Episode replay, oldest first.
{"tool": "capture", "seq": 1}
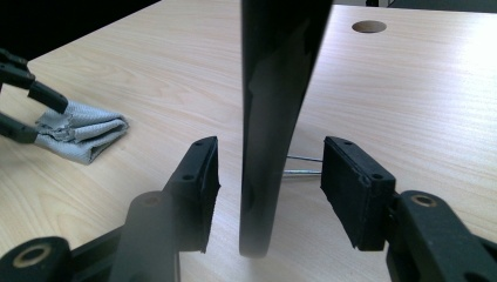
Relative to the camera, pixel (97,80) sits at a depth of 395 millimeters.
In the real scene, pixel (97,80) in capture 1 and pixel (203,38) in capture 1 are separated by 188 millimeters, point to point.
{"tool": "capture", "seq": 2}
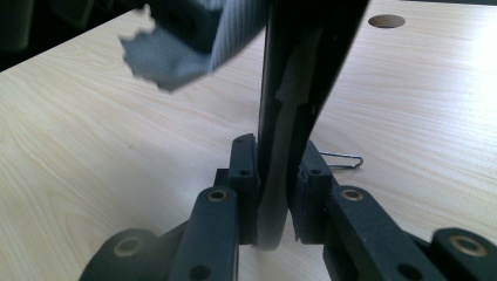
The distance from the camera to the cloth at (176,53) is 149 millimeters.
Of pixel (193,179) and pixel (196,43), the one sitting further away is pixel (193,179).
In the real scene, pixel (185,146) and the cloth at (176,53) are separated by 122 millimeters, point to point.
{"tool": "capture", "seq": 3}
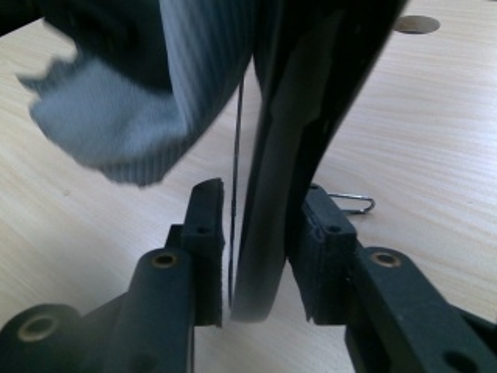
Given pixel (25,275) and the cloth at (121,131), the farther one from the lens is pixel (25,275).
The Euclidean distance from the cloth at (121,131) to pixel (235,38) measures 44 millimeters.
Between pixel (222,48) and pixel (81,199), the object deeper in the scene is pixel (81,199).
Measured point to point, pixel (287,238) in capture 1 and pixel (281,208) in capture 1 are 24 millimeters apart.
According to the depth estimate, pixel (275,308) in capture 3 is 176 millimeters from the camera.
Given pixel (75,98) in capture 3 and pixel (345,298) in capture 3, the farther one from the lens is pixel (75,98) in capture 3.
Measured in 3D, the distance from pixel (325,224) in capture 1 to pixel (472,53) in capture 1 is 294 millimeters.
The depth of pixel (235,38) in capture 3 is 78 millimeters.
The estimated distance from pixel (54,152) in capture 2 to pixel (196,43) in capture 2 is 238 millimeters.
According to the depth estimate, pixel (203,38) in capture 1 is 451 millimeters from the camera.
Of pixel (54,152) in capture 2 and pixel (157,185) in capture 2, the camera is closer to pixel (157,185) in capture 2.
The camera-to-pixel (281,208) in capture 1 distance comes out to 195 millimeters.
